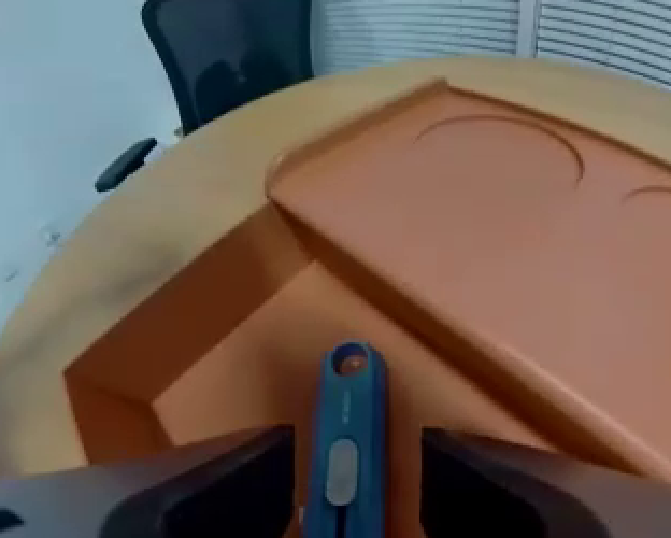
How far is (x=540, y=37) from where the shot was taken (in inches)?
20.10

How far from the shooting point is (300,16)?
0.790 metres

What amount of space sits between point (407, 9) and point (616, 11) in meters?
0.490

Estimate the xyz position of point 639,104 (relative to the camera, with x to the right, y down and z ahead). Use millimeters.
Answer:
(387, -218, 290)

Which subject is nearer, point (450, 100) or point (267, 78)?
point (450, 100)

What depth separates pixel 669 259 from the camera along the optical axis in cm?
8.4

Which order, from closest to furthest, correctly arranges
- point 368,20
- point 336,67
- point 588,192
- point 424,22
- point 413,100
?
point 588,192 < point 413,100 < point 424,22 < point 368,20 < point 336,67

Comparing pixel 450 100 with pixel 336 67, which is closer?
pixel 450 100

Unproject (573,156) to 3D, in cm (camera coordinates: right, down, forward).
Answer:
(11.5, -5.7, 13.1)

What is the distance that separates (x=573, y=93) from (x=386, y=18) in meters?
0.642

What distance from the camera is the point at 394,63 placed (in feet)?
1.623

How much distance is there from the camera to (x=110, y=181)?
0.658 m

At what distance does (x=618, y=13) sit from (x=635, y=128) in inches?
14.91

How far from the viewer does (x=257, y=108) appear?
42.7 centimetres

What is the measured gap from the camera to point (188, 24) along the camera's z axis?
31.45 inches

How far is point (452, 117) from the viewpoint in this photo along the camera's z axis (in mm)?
176

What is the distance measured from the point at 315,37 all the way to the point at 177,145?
0.860 meters
